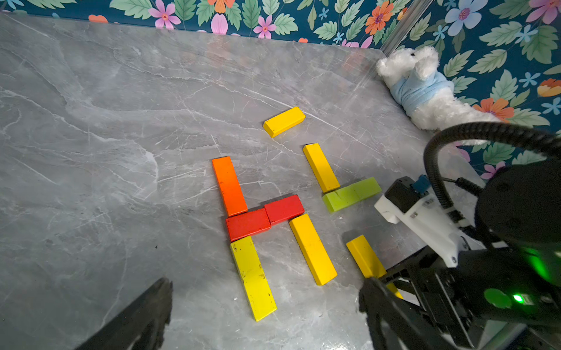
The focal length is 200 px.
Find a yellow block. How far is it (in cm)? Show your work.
Position in the image: (252, 274)
Endpoints: (242, 282), (264, 274)
Apparent size = √((264 − 242)² + (282 − 274)²) = 23 px
Physical size ≈ 2.8 cm
Depth = focal length × physical size / apparent size = 200 × 2.8 / 23 = 24.3 cm
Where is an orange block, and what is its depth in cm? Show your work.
Position in the image: (230, 190)
Endpoints: (220, 157), (238, 213)
Apparent size = √((238 − 220)² + (213 − 157)²) = 59 px
Physical size ≈ 8.8 cm
Depth = focal length × physical size / apparent size = 200 × 8.8 / 59 = 29.8 cm
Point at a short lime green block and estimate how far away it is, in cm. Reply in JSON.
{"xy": [343, 197], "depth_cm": 33.8}
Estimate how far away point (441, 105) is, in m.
0.449
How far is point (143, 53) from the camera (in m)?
0.384
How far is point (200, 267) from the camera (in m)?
0.247
